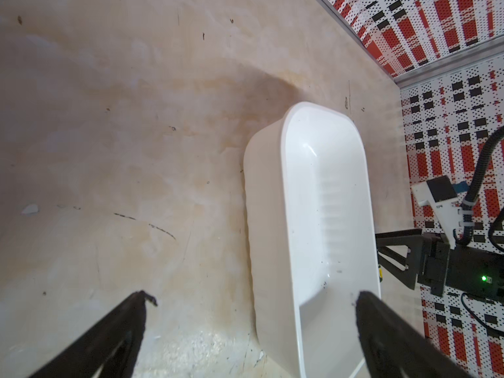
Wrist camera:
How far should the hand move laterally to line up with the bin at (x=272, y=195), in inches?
0.8 inches to the right.
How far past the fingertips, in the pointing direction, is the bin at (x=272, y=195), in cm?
9.6 centimetres.
